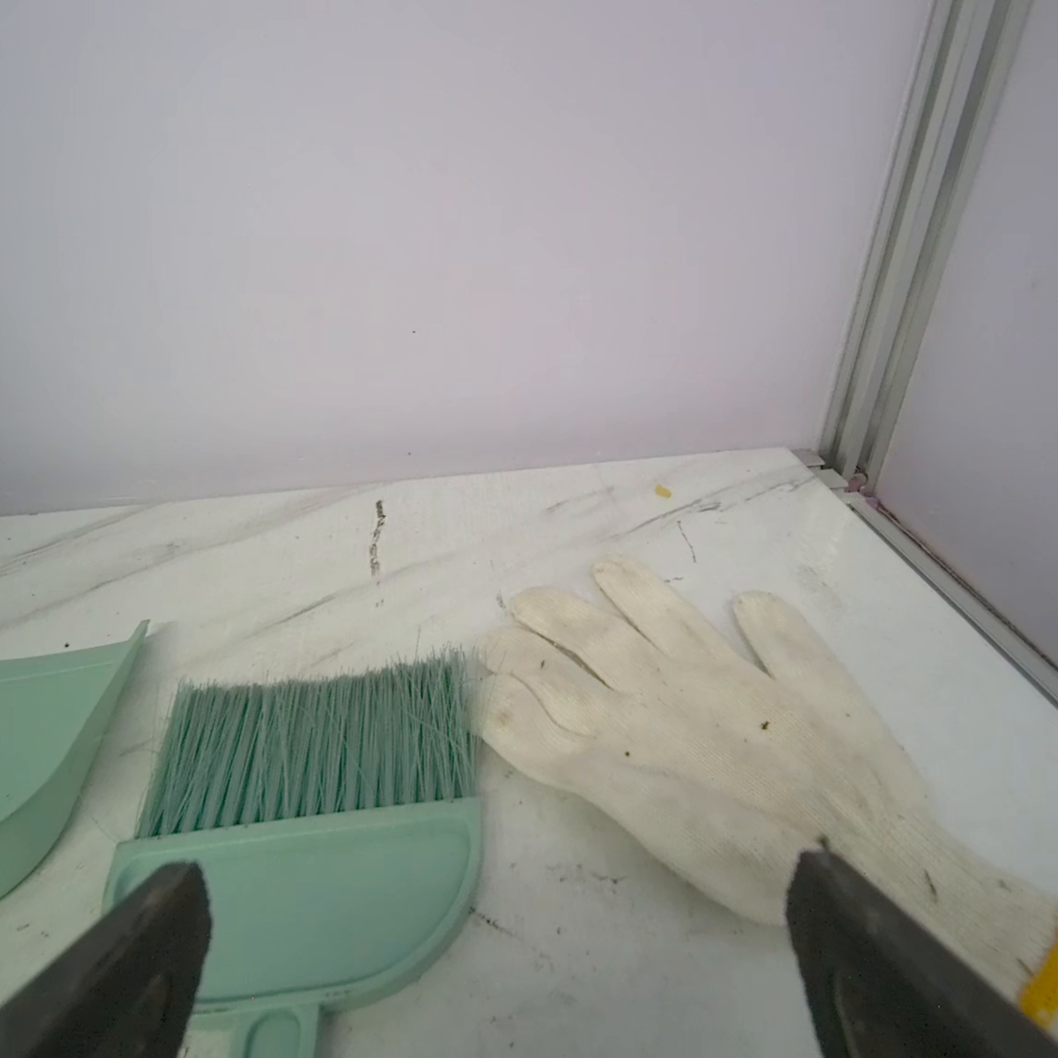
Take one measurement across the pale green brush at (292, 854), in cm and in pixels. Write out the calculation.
Real span ≈ 12.4 cm
Opposite edges: (273, 683), (315, 1043)
Span in pixels = √((315 - 273)² + (1043 - 683)²) = 362 px
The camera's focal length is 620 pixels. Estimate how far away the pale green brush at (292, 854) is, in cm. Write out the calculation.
Depth = focal length × real span / span in pixels = 620 × 12.4 / 362 = 21.2 cm
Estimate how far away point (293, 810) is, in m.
0.222
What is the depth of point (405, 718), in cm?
24.9
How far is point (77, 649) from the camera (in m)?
0.292
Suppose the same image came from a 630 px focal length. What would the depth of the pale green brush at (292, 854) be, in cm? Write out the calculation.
Depth = focal length × real span / span in pixels = 630 × 12.4 / 362 = 21.6 cm
